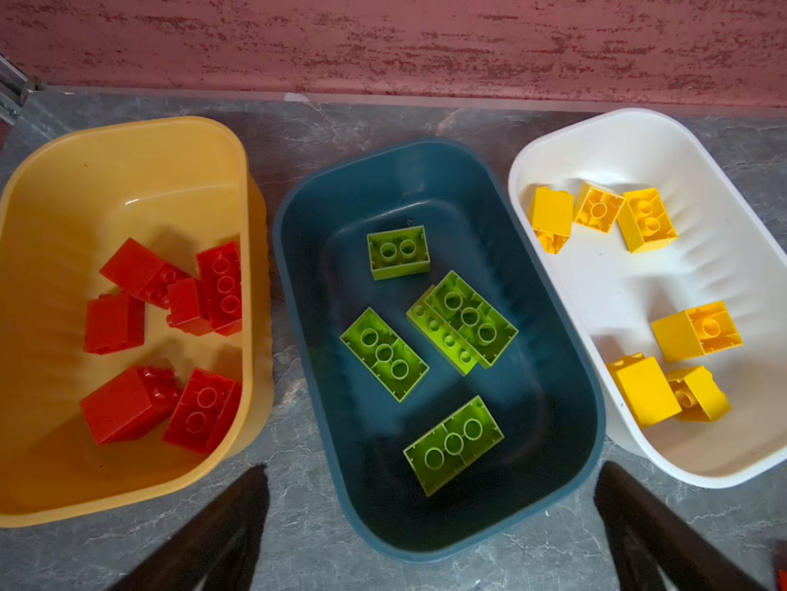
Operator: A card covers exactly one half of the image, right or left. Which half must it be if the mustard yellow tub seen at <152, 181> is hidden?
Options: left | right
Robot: left
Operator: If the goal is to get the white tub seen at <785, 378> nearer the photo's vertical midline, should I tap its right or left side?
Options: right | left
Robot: right
